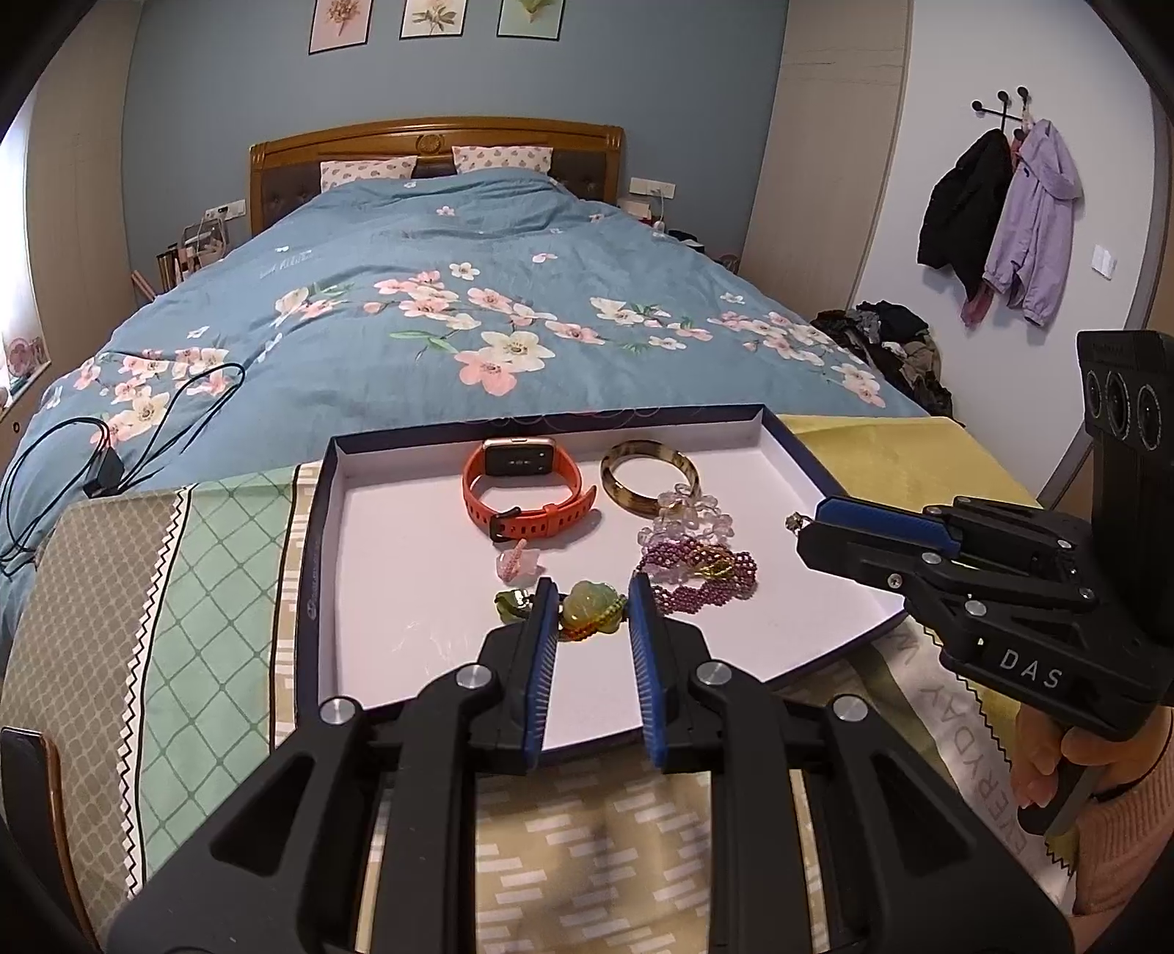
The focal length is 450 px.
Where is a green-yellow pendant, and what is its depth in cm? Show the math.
Location: (590, 610)
Opposite edges: (591, 636), (594, 582)
Span in the image = √((594 - 591)² + (636 - 582)²) = 54 px
Real span ≈ 1.6 cm
Depth = focal length · real span / span in the image = 450 · 1.6 / 54 = 13.3 cm
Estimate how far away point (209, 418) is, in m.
0.376
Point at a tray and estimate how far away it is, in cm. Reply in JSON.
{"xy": [323, 558], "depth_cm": 18.7}
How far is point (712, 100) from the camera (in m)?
1.716
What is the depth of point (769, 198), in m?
2.040
